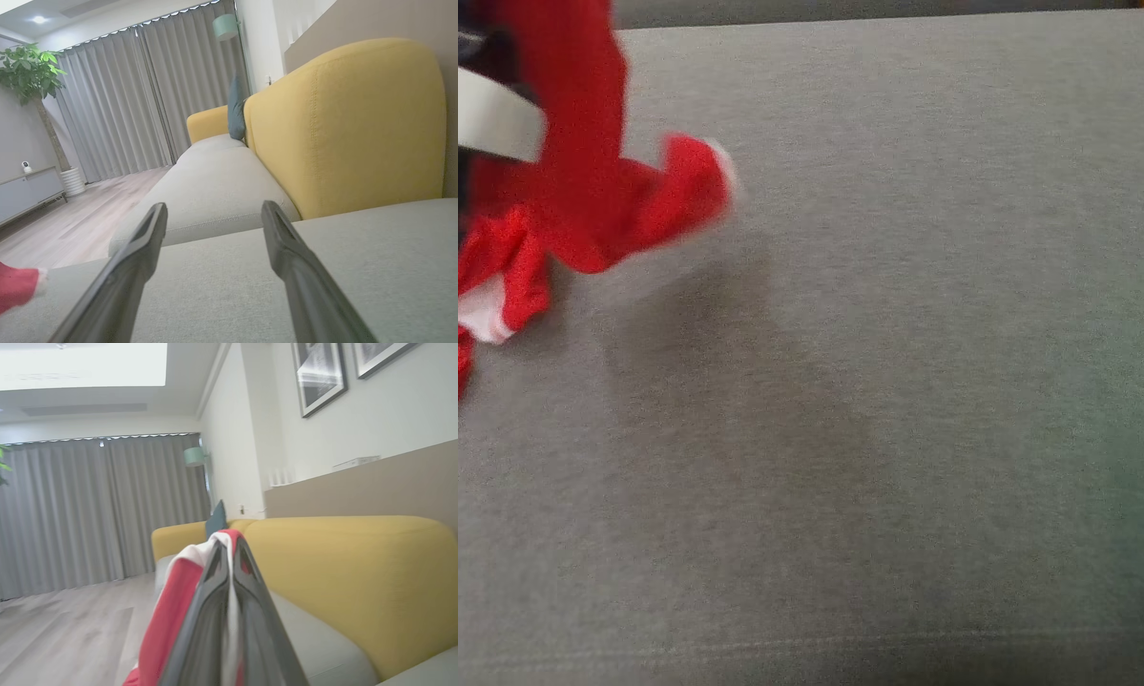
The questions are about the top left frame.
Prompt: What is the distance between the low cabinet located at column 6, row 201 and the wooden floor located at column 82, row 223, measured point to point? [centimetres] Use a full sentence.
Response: The 3D distance between the low cabinet located at column 6, row 201 and the wooden floor located at column 82, row 223 comes to 89.0cm.

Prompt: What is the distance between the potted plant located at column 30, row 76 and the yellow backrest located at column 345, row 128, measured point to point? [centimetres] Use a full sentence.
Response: The 3D distance between the potted plant located at column 30, row 76 and the yellow backrest located at column 345, row 128 comes to 360.9cm.

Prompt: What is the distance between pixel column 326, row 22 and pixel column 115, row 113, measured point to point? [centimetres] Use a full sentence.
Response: The 3D distance between pixel column 326, row 22 and pixel column 115, row 113 comes to 341.9cm.

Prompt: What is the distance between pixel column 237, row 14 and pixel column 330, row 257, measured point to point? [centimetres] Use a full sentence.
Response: The 3D distance between pixel column 237, row 14 and pixel column 330, row 257 comes to 384.0cm.

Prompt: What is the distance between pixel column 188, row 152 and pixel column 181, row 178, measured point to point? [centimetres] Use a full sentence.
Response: The 3D distance between pixel column 188, row 152 and pixel column 181, row 178 comes to 102.6cm.

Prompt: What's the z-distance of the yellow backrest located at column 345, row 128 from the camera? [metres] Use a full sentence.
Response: Along the camera's viewing axis, the yellow backrest located at column 345, row 128 is 0.507m out.

